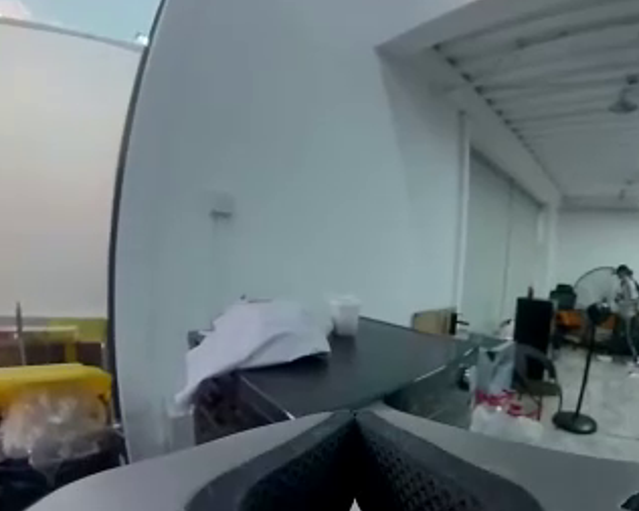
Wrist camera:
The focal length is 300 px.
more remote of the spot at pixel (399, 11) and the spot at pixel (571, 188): The spot at pixel (571, 188)
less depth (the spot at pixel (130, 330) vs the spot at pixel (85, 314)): The spot at pixel (130, 330)
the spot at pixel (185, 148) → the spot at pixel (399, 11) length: 1.48 m
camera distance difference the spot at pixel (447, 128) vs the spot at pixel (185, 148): 1.11 m
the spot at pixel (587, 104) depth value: 1.99 m
